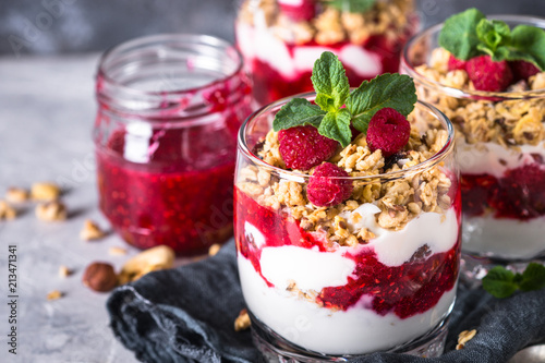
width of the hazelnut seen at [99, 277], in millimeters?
14 mm
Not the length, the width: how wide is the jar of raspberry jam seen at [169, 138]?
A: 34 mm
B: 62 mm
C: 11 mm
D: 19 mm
B
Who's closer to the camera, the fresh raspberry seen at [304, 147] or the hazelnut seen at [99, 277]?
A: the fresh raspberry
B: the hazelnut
A
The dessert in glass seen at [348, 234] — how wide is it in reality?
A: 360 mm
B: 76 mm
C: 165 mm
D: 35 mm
B
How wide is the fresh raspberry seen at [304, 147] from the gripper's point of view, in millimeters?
19 mm
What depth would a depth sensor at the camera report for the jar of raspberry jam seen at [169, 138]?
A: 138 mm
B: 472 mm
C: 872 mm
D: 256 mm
B
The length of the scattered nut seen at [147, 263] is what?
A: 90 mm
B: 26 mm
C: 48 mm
B
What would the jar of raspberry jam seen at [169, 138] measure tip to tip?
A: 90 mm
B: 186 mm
A
